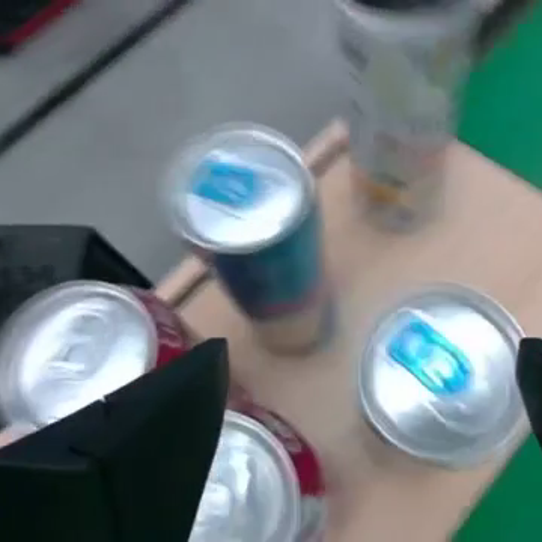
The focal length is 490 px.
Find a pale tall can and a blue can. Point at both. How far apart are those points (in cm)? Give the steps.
Pale tall can: pixel (399, 106), depth ≈ 20.5 cm
Blue can: pixel (441, 378), depth ≈ 13.7 cm
Offset in the image plane ≈ 10.0 cm
Depth offset = 20.5 - 13.7 = 6.8 cm
Distance = √(offset in the image plane² + depth offset²) = √(10.0² + 6.8²) = 12.1 cm
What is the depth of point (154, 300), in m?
0.17
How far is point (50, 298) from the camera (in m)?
0.17
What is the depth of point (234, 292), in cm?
19.0
